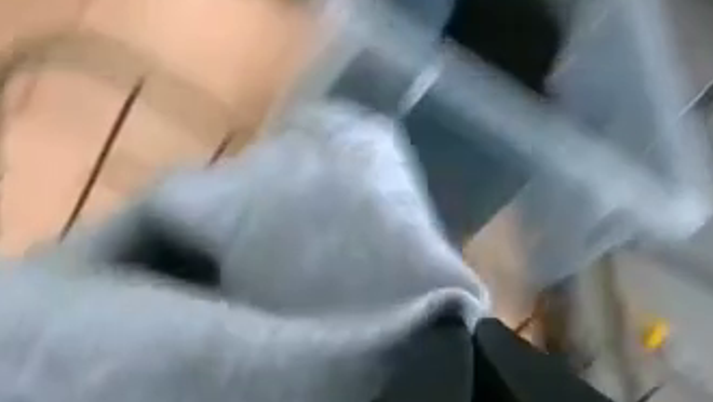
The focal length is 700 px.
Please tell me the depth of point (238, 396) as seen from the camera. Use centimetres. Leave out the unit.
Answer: 11.3
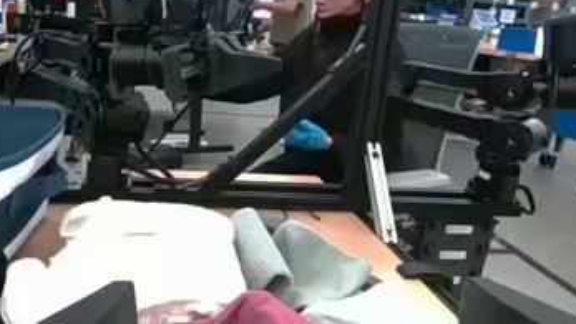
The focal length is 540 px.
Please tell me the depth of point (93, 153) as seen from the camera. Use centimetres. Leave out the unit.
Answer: 70.8
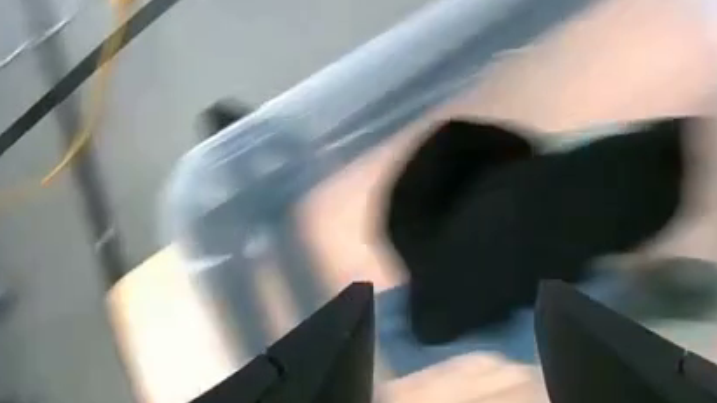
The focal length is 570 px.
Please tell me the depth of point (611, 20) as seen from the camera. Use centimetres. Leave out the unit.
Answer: 32.4
